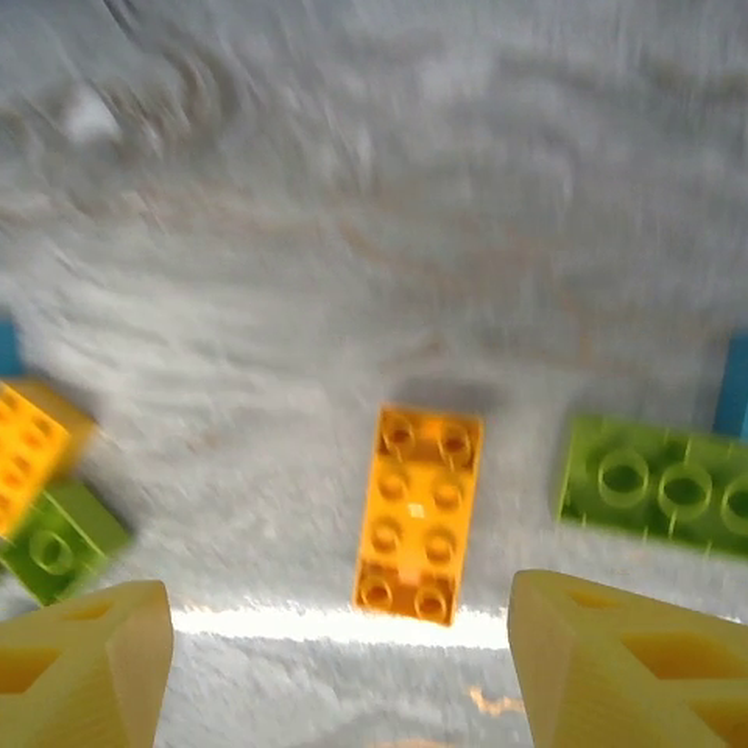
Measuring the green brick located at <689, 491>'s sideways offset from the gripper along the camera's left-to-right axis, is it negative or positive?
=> positive
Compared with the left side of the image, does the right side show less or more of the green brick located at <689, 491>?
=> more
